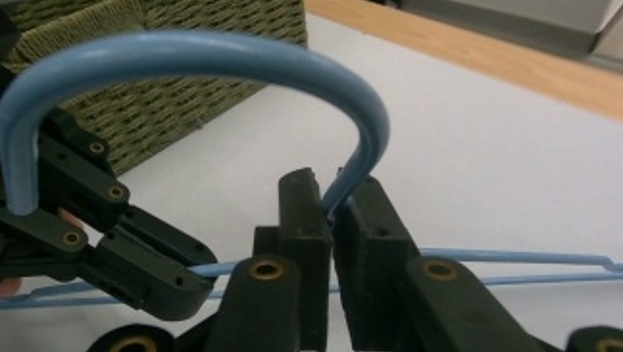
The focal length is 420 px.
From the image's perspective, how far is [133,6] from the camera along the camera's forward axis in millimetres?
280

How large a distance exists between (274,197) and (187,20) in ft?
0.489

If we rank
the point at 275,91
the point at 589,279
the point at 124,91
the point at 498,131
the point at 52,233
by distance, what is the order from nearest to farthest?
the point at 52,233
the point at 589,279
the point at 124,91
the point at 498,131
the point at 275,91

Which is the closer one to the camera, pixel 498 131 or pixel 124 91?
pixel 124 91

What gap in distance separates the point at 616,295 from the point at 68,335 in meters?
0.308

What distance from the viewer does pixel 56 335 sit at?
23.2 cm

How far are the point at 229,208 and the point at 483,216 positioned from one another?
169 millimetres

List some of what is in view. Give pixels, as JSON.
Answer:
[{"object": "curved hook", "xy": [197, 47]}]

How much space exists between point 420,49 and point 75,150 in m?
0.388

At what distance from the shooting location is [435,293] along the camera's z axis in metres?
0.067

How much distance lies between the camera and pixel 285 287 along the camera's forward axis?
0.216ft

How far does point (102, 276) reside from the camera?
129 millimetres

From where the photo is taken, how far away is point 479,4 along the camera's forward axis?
1.651 m

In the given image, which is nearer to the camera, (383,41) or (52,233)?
(52,233)

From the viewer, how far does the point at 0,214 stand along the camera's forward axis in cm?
11.8

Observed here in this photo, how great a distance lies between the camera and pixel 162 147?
33.8cm

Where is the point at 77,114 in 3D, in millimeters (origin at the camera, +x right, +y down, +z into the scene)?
(-162, -43, 279)

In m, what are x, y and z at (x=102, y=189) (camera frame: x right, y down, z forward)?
(-0.074, 0.005, 0.143)
